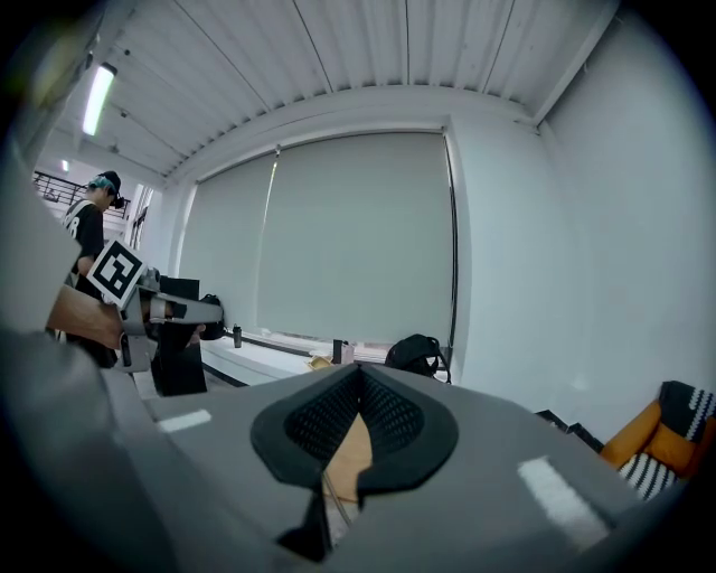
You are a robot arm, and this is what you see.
Q1. Estimate, in the real 3D scene, the distance from the point at x=373, y=319 to the point at x=227, y=215. Answer in m.
A1. approx. 2.04 m

Q2. How far into the scene is the point at x=270, y=207, counting from the camera, in m?
A2. approx. 1.50 m

Q3. Work out how far the point at x=487, y=214 is from the camera's viewpoint. Answer in m.
A3. approx. 0.94 m

Q4. Estimate the camera's range to the point at x=455, y=310. Answer in m.
A4. approx. 1.18 m

Q5. Quick one: the point at x=227, y=215 or the point at x=373, y=319, which is farther out from the camera?
A5. the point at x=227, y=215

Q6. How far is the point at x=328, y=255 from me, looking through this camera, in m?
A6. approx. 1.36 m

Q7. Q: distance between the point at x=487, y=214 and the point at x=455, y=310, in m?
A7. approx. 0.73 m

Q8. What's the range from the camera to the point at x=429, y=290, in m?
A8. approx. 1.22 m

